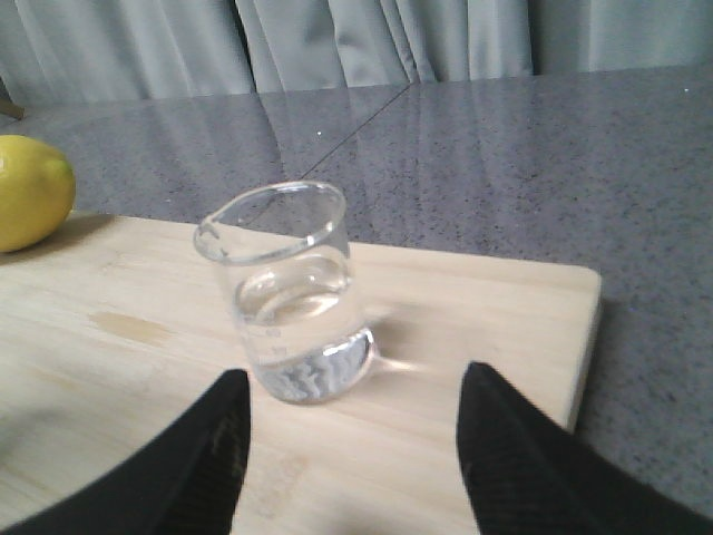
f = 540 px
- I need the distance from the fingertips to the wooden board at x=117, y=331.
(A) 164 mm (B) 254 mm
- (A)
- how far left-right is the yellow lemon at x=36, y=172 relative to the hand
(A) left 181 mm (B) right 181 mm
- (A)
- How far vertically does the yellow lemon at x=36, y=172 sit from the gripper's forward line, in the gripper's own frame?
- up 6 mm
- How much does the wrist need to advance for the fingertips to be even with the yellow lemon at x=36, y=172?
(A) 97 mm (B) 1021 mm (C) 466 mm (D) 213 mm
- (D)
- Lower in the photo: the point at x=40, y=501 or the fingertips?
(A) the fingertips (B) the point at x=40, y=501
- (B)
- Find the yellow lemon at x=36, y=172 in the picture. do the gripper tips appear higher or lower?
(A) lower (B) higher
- (A)
